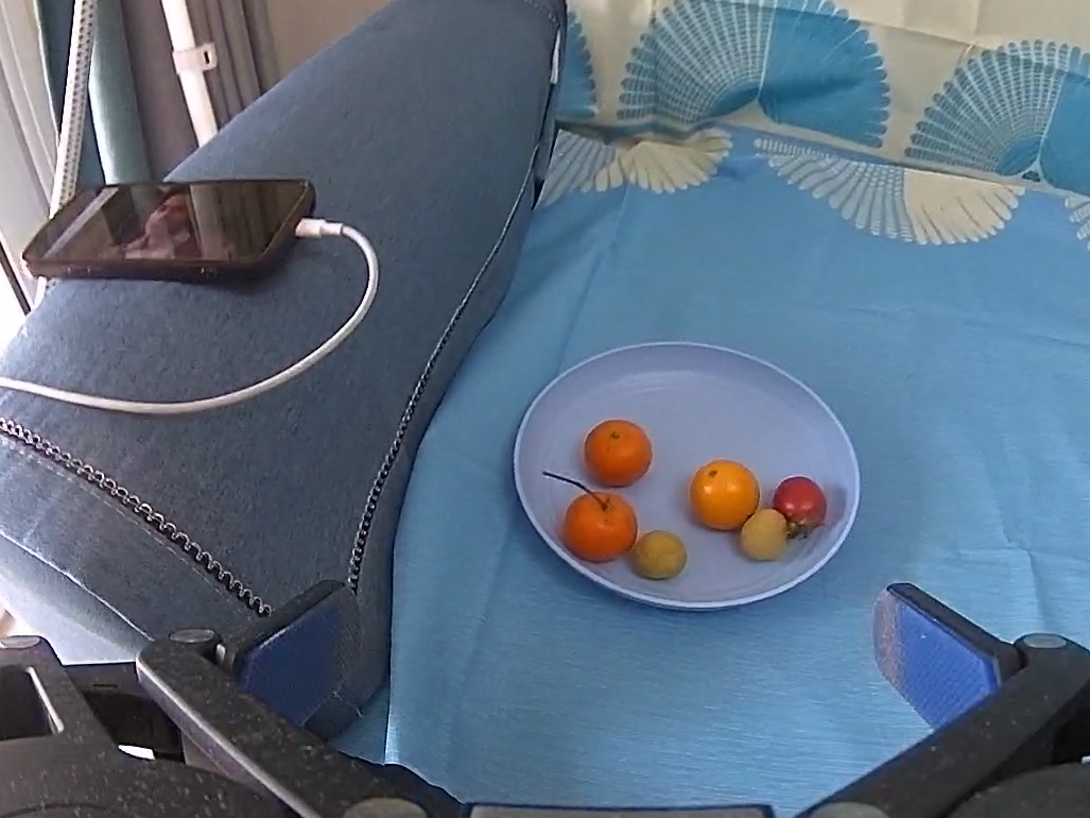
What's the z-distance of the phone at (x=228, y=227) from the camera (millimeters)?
The camera is 346 millimeters from the phone at (x=228, y=227).
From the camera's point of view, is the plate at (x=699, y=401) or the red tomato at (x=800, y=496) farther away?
the plate
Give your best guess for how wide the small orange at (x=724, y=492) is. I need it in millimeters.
39 millimeters wide.
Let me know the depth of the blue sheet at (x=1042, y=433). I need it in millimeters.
It's about 505 millimeters away.
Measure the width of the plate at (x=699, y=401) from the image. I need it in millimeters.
Around 198 millimeters across.
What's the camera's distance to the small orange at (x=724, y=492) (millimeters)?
I'd say 424 millimeters.
